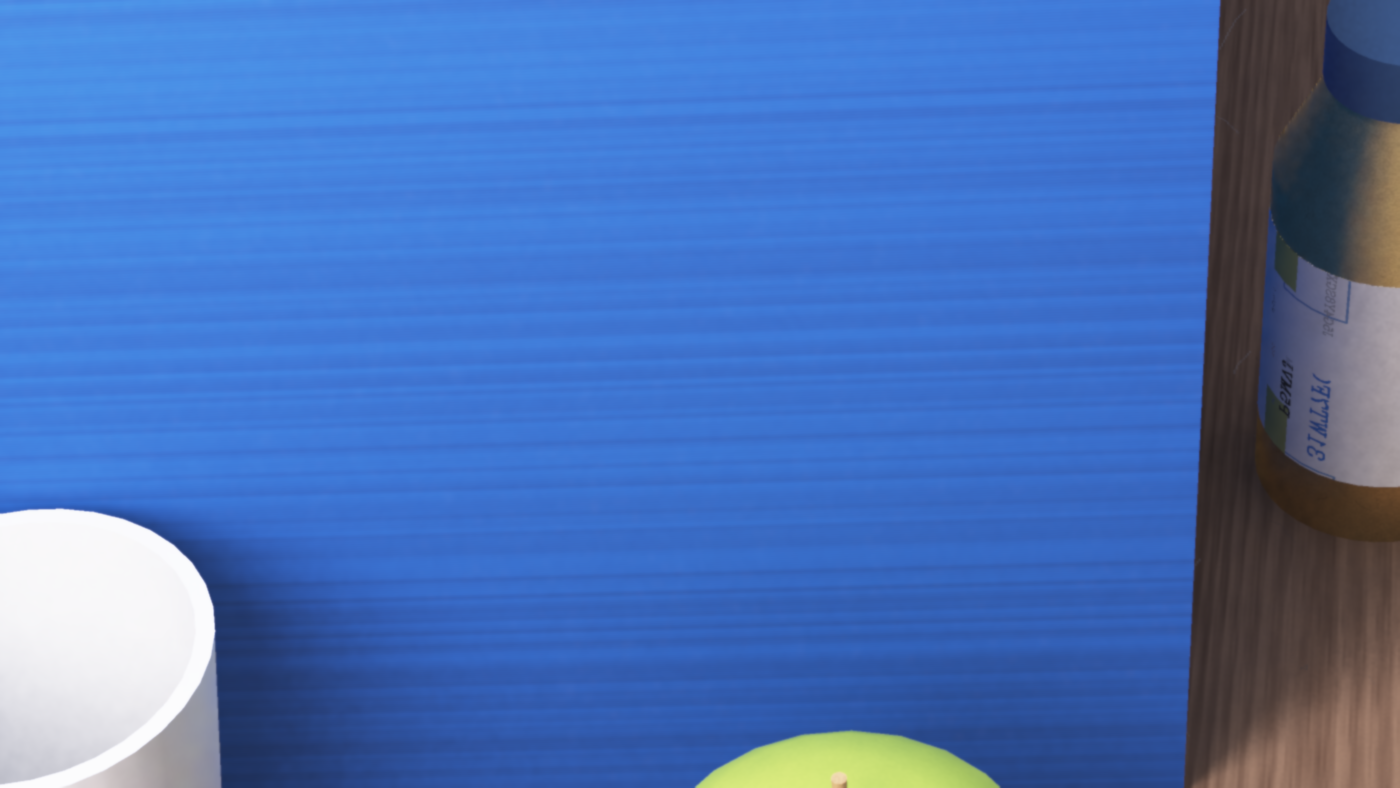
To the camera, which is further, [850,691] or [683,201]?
[850,691]

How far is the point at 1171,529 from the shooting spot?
611mm

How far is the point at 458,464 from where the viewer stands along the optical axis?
605 mm

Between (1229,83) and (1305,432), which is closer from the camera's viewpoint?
(1305,432)

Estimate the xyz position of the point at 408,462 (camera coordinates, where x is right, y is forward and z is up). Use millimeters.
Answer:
(-49, 604, -12)

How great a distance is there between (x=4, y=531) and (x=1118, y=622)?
0.634 feet

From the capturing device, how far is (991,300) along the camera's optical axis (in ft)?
1.894

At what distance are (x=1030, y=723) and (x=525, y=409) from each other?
0.380ft

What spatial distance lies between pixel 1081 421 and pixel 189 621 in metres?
0.152

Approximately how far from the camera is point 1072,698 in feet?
2.098

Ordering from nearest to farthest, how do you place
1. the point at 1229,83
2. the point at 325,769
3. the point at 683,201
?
the point at 683,201
the point at 325,769
the point at 1229,83

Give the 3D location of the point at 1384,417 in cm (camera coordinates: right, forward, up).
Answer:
(13.0, 67.9, -0.4)

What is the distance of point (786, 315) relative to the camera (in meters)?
0.580

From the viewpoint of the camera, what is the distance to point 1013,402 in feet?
1.942

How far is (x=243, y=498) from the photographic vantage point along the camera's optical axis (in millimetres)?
611

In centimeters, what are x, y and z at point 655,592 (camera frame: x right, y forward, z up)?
(-0.8, 62.4, -3.5)

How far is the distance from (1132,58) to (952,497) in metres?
0.096

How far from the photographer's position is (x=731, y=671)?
0.637 m

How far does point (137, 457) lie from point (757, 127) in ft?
0.416

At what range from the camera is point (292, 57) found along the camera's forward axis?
54.8 centimetres

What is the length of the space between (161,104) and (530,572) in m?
0.115

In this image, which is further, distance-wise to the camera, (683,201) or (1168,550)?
(1168,550)

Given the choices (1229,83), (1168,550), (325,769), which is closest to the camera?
(1168,550)
